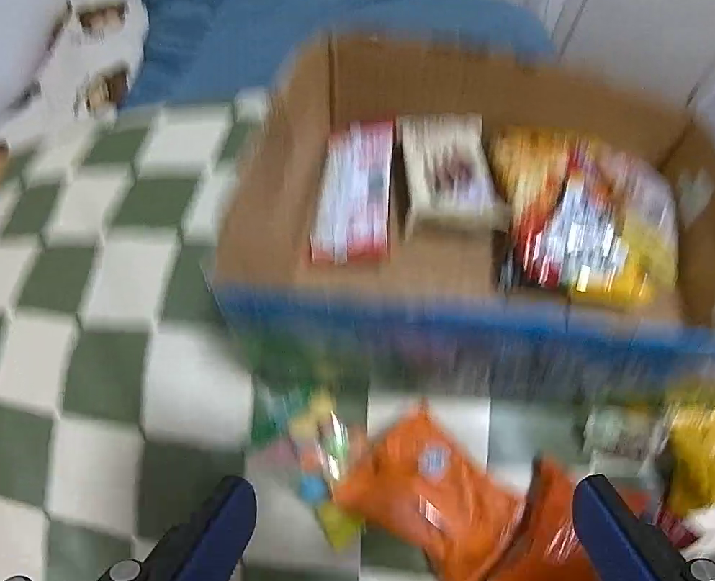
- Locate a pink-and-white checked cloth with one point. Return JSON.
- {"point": null}
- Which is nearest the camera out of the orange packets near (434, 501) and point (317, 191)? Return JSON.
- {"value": "orange packets near (434, 501)"}
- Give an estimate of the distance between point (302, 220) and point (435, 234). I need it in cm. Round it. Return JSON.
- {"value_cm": 10}
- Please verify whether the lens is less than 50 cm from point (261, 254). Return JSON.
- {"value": true}
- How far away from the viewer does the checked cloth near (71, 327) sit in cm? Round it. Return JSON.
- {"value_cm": 29}
